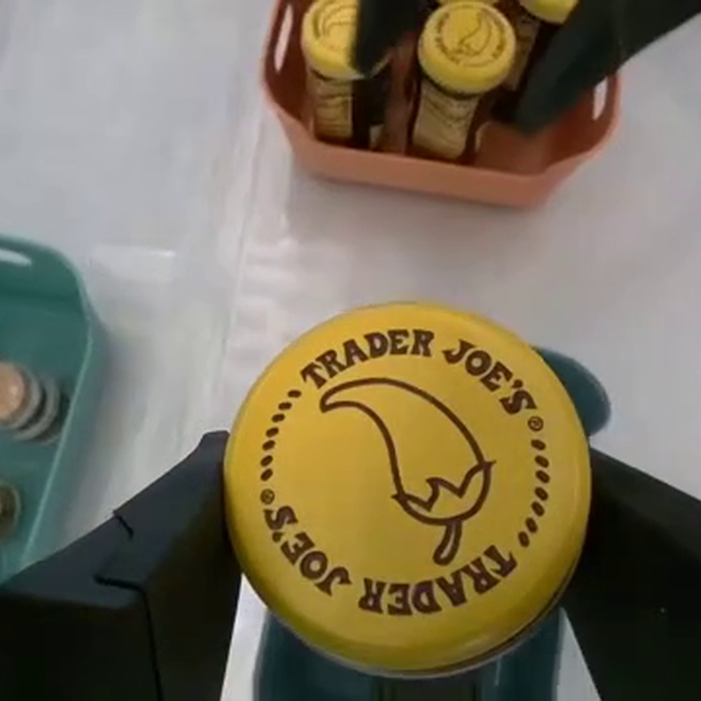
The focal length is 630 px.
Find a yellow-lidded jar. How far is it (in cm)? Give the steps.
Position in the image: (407, 487)
Opposite edges: (226, 491), (590, 491)
Span in pixels = 590 - 226 = 364 px
True span ~ 4.7 cm
Distance from the camera = focal length * true span / span in pixels = 630 * 4.7 / 364 = 8.1 cm
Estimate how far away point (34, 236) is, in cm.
42.2
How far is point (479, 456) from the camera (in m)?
0.080
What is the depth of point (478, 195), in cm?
40.7
